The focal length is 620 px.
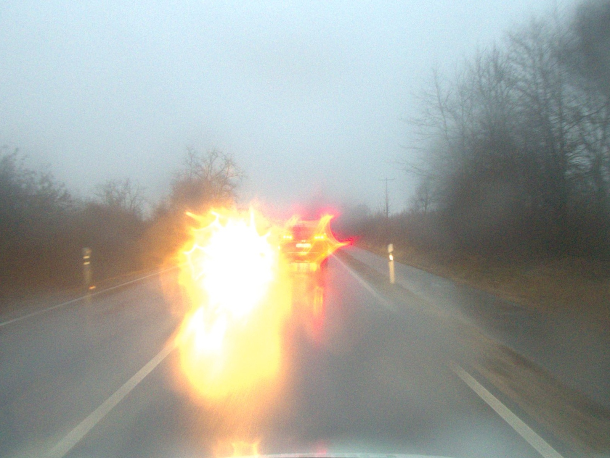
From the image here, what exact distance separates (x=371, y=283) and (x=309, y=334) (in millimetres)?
4438

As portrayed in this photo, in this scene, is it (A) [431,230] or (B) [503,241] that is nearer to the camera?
(B) [503,241]

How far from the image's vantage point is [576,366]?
7.64 metres

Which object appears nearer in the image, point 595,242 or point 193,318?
point 193,318

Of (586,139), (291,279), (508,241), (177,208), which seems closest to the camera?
(291,279)

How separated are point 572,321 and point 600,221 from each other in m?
17.0

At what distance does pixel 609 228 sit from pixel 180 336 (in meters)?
20.5

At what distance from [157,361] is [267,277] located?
13.7 meters

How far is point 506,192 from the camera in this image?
2647 cm

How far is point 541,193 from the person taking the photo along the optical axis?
2271 cm

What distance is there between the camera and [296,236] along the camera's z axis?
68.2 ft

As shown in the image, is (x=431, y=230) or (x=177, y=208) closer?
(x=177, y=208)

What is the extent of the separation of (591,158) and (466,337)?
54.0 feet

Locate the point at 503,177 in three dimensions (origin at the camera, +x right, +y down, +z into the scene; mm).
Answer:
(8182, -2023, 25193)

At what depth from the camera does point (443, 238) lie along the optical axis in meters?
57.2

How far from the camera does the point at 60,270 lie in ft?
76.9

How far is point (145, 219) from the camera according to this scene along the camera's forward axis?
36712 mm

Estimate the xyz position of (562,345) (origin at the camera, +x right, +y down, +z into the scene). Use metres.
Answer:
(3.80, 1.65, 9.04)

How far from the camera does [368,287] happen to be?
15.8m

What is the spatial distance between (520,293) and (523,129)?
929 cm

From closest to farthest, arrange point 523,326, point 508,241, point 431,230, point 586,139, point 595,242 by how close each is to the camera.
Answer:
point 523,326 < point 586,139 < point 595,242 < point 508,241 < point 431,230

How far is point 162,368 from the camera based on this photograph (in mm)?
6965

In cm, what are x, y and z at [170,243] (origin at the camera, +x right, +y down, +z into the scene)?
(-906, 92, 4167)
